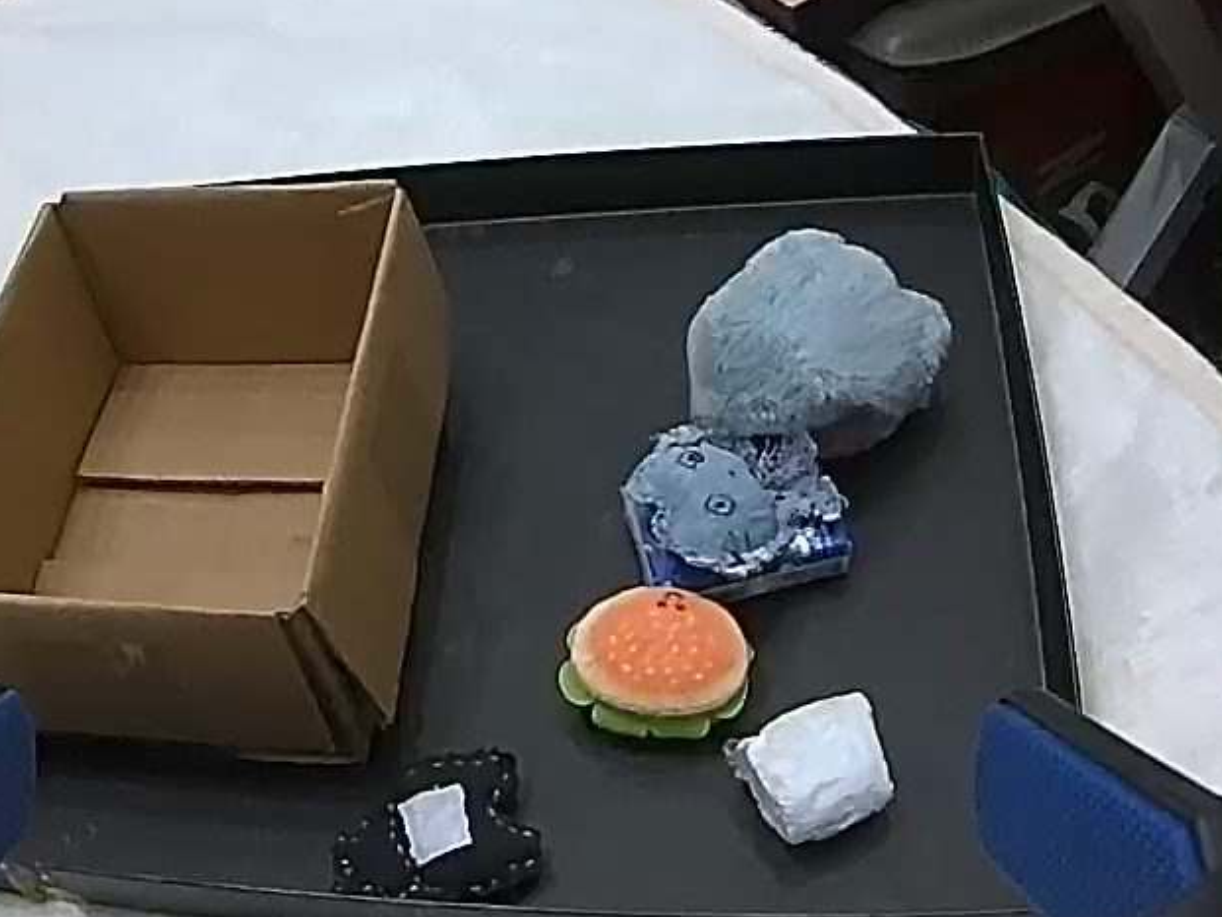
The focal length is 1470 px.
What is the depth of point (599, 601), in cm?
52.3
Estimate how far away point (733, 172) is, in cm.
63.9
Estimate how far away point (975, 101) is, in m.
0.808
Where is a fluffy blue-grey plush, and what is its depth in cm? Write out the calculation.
Position in the image: (815, 337)
Edges: (706, 300), (925, 403)
Apparent size = sqrt((925 - 706)^2 + (403 - 300)^2) = 242 px
True size ≈ 8.9 cm
Distance = focal length * true size / apparent size = 1470 * 8.9 / 242 = 54.1 cm
